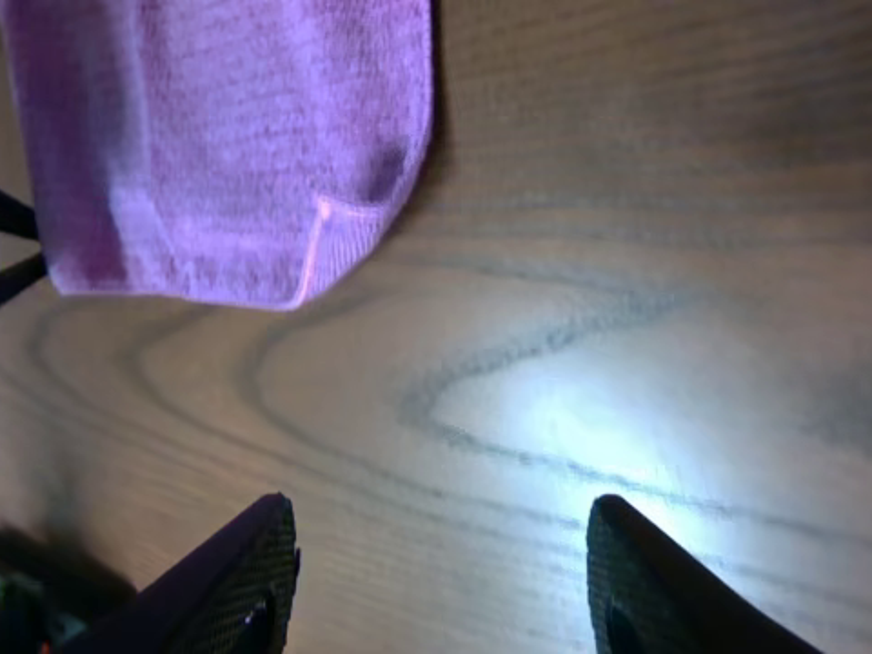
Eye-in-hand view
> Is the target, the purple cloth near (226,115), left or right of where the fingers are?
Left, judging by the image.
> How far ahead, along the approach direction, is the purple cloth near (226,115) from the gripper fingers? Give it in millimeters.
181 millimeters forward.
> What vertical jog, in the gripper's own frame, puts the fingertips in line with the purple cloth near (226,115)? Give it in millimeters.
Shift 49 millimeters up.
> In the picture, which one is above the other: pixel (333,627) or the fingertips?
The fingertips appear above pixel (333,627) in the picture.
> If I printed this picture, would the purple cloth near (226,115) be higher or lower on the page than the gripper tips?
The purple cloth near (226,115) is higher in the picture.
